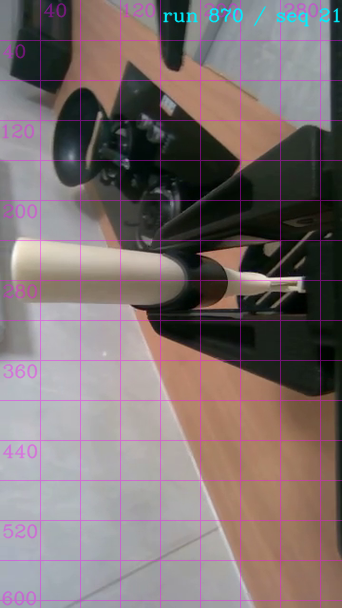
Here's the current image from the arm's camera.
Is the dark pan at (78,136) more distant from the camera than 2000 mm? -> no
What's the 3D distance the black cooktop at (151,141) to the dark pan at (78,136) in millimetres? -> 328
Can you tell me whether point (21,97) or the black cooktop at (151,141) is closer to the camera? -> black cooktop at (151,141)
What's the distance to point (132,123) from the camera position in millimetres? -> 903
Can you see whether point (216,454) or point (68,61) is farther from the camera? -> point (68,61)
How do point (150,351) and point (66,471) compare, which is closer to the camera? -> point (66,471)
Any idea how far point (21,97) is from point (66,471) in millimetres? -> 1753
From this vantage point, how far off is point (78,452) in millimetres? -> 527
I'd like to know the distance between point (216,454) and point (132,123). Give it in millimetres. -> 906
